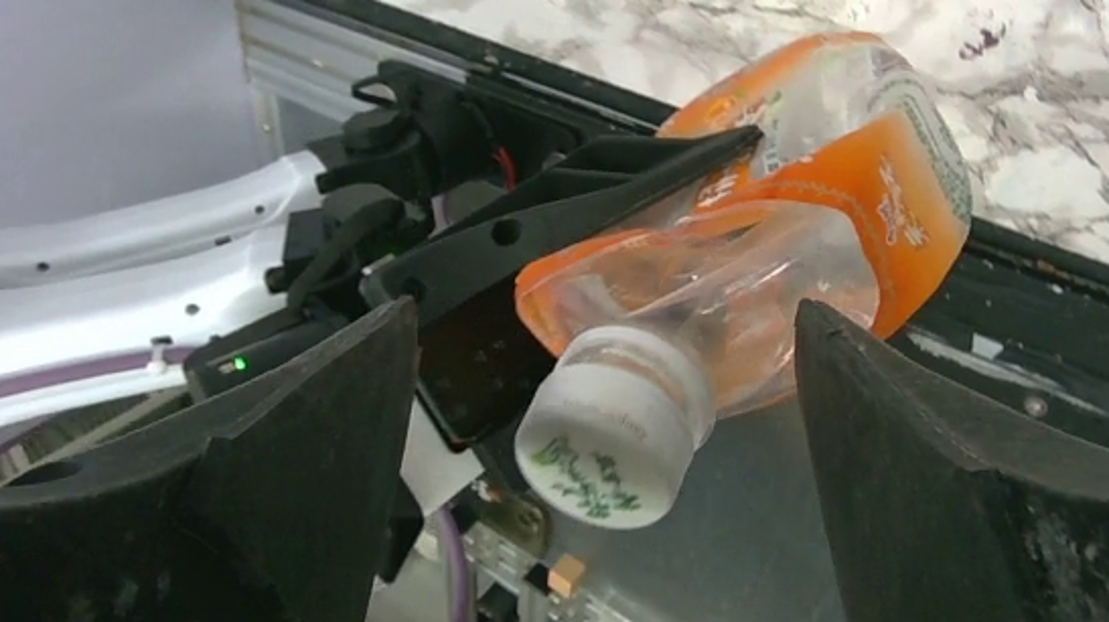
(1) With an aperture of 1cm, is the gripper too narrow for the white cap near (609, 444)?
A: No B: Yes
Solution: B: Yes
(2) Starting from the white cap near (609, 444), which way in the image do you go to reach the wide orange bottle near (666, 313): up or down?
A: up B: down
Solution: A: up
